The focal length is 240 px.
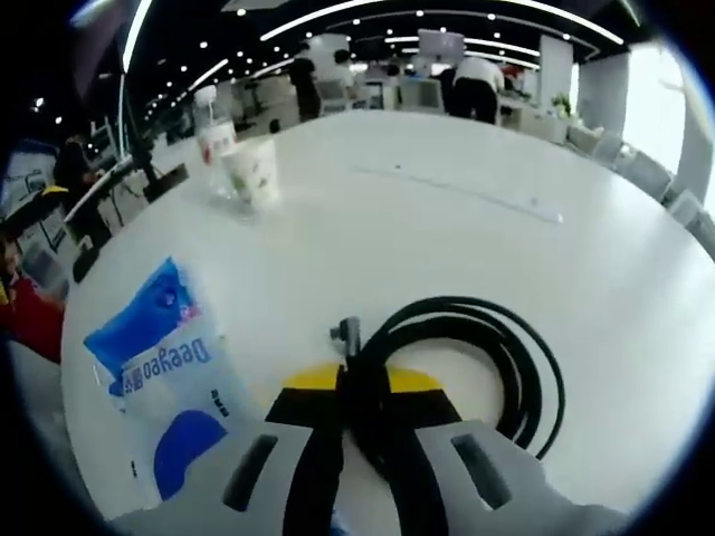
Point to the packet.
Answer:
(162, 364)

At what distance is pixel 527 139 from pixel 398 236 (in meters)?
0.665

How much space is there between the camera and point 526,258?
0.171 m

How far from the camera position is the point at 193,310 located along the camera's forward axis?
14.5 cm

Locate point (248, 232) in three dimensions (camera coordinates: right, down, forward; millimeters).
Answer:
(-122, -33, 233)

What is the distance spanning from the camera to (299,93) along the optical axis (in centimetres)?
270.1

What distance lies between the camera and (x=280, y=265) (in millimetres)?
191

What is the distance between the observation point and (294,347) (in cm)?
13.5

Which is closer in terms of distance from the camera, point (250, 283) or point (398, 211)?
point (250, 283)

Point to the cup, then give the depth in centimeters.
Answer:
[251,173], 23.0 centimeters

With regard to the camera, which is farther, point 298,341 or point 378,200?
point 378,200

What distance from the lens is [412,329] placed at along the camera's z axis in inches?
5.14

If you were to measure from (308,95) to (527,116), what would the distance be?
2808 mm

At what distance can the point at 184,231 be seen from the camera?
259mm

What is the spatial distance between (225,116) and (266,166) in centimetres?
13.1

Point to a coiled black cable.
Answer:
[525,364]

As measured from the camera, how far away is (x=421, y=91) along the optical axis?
1771mm

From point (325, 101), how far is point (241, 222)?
282.7 cm

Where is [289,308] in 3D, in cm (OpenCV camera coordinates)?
(-5.0, 3.1, 15.7)

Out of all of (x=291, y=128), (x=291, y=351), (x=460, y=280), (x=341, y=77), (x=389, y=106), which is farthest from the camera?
(x=389, y=106)
